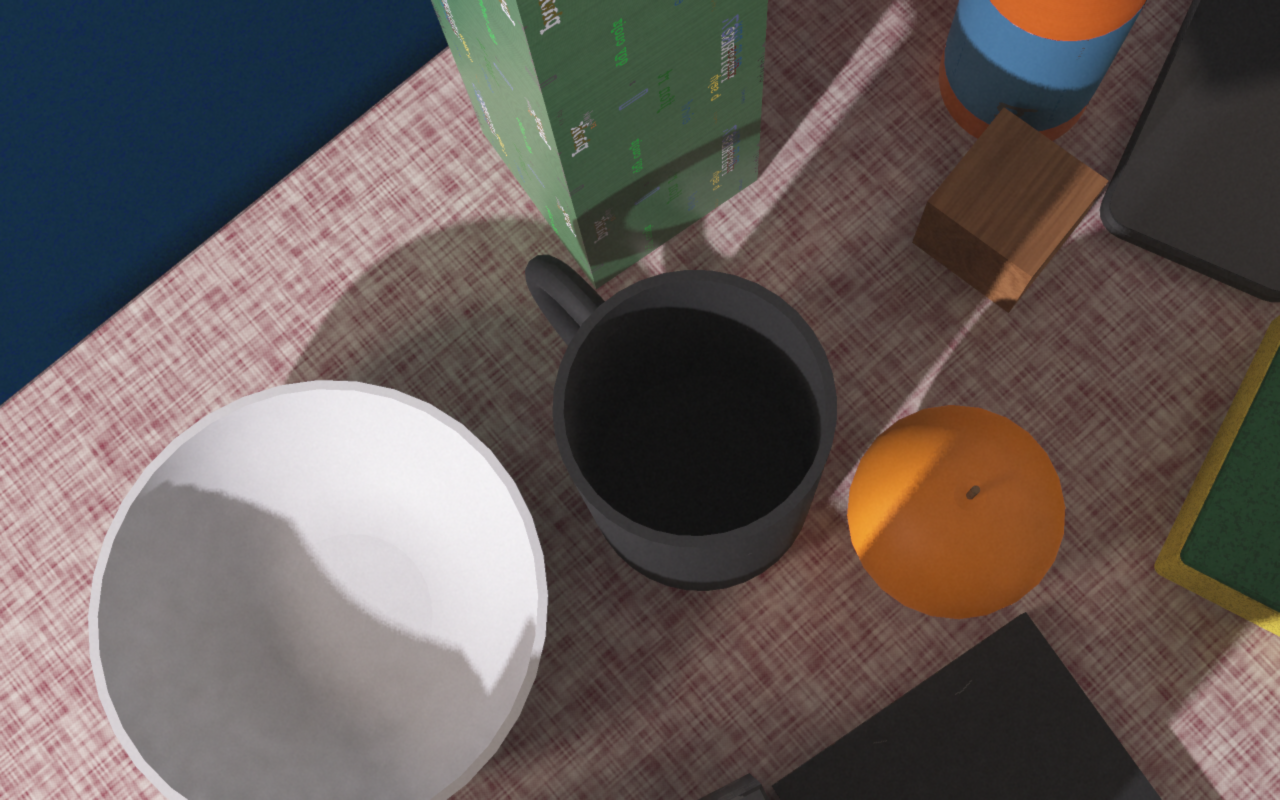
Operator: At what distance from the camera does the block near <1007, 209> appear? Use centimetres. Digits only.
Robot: 48.8
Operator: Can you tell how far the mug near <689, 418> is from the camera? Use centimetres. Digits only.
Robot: 51.6
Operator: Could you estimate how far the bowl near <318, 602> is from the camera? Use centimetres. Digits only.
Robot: 50.9
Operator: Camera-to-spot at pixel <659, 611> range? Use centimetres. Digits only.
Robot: 50.6
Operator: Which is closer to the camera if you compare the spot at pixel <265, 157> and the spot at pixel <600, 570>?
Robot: spot at pixel <600, 570>
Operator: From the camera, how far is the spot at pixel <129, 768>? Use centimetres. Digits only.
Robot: 50.4
